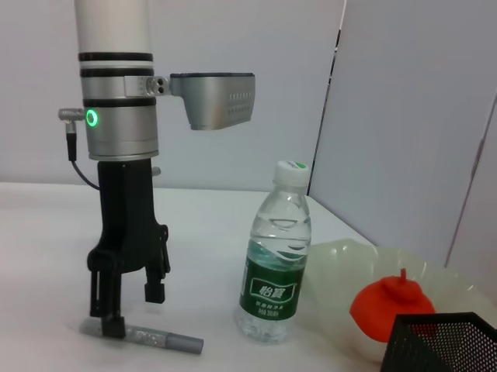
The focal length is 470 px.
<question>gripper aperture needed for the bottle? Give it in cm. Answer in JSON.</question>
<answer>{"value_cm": 5.7}</answer>
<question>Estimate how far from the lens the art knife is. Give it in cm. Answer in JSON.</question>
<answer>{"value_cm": 43.0}</answer>
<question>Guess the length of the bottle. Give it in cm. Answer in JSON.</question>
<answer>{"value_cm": 17.8}</answer>
